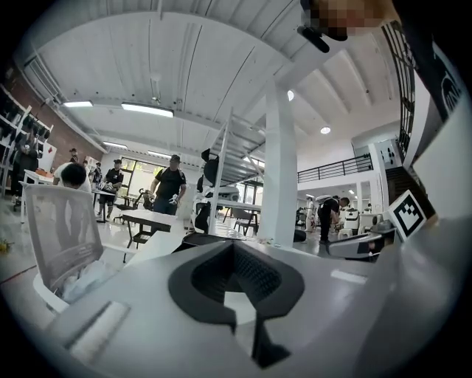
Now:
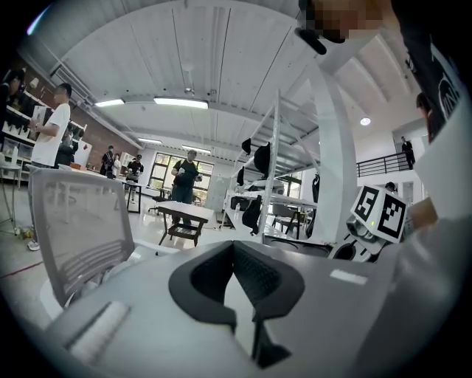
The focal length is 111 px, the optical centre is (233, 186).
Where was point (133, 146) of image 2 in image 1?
[98, 150]
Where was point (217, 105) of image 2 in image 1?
[183, 114]
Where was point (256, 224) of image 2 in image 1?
[206, 226]
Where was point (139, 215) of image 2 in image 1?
[105, 225]
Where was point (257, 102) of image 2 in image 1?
[220, 114]
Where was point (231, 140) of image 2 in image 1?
[197, 147]
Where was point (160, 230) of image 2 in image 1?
[125, 240]
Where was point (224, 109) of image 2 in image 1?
[189, 118]
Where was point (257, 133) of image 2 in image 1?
[215, 144]
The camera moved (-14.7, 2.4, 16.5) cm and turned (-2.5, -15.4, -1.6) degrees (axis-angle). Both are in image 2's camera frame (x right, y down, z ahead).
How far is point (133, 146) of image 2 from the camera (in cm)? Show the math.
Same point in image 1: (98, 150)
Lens distortion: too large to triangulate
Depth by eye ≈ 407.0 cm
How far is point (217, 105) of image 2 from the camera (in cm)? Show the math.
Same point in image 1: (183, 114)
Lens distortion: too large to triangulate
Depth by eye ≈ 220.0 cm
